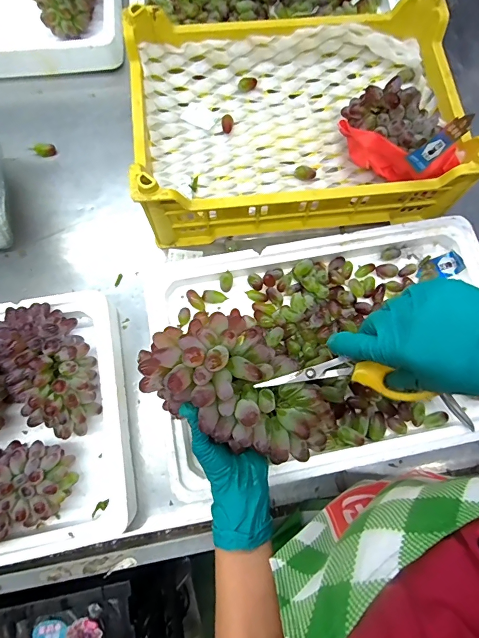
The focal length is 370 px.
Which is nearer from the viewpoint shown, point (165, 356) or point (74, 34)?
point (165, 356)

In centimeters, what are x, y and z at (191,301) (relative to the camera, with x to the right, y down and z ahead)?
(-6.7, -2.4, 51.9)

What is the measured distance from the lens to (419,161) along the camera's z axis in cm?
46.1

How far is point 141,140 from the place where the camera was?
0.499 metres

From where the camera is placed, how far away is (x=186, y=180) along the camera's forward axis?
534 millimetres

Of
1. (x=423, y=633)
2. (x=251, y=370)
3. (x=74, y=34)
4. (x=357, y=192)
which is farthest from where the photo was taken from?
(x=74, y=34)

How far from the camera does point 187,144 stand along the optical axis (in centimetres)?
56.0

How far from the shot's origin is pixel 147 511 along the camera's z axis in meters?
0.486

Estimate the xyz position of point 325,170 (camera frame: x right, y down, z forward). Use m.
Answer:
(0.133, -0.227, 0.557)

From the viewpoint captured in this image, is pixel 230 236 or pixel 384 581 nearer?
pixel 384 581

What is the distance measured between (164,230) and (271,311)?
0.632 ft

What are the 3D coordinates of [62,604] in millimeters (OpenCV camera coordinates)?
(-205, 333, 440)

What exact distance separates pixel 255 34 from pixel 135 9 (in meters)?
0.177

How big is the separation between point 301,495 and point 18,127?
0.725 meters

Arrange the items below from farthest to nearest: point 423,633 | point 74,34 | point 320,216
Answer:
point 74,34 > point 320,216 > point 423,633

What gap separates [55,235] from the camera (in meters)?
0.579

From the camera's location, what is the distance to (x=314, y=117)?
1.909ft

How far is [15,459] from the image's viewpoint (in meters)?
0.407

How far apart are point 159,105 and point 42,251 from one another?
0.284 m

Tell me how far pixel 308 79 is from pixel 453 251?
364 millimetres

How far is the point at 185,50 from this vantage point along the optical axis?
56.8 centimetres

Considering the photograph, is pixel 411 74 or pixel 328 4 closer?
pixel 411 74
